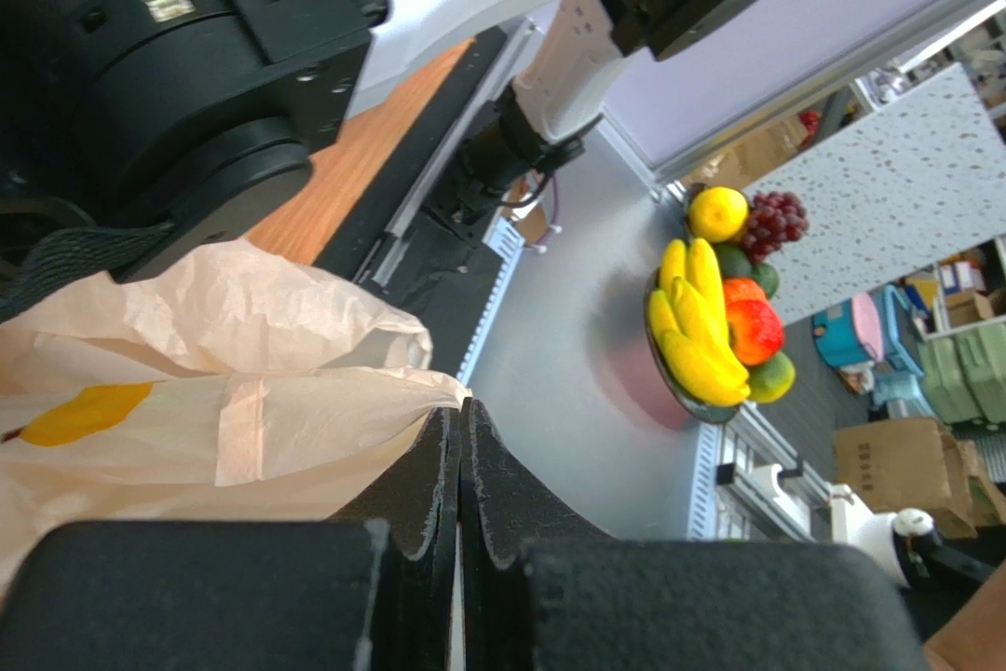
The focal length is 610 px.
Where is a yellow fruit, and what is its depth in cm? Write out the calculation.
Pixel: (718, 211)
Opposite edges: (688, 215), (747, 215)
Size in the image = 747 - 688 = 59 px
Real size ≈ 7.8 cm
Distance = focal length × real size / size in the image = 610 × 7.8 / 59 = 80.6 cm
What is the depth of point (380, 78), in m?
0.17
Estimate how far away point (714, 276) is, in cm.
71.2
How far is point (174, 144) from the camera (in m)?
0.13
